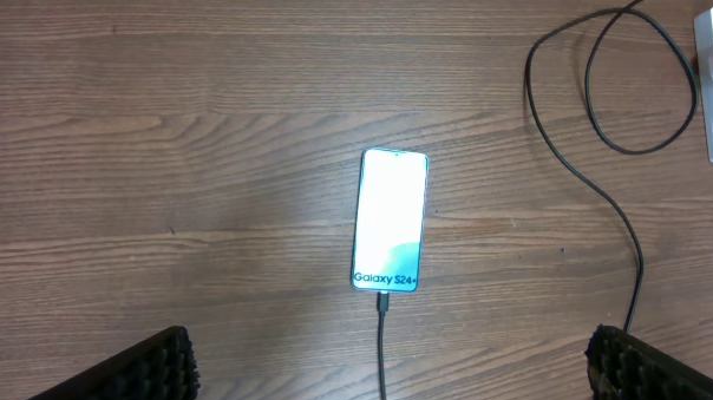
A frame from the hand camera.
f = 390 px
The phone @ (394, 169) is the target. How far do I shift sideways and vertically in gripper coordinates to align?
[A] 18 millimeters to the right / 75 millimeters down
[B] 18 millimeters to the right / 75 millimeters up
A
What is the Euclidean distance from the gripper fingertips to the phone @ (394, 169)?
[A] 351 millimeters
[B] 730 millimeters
A
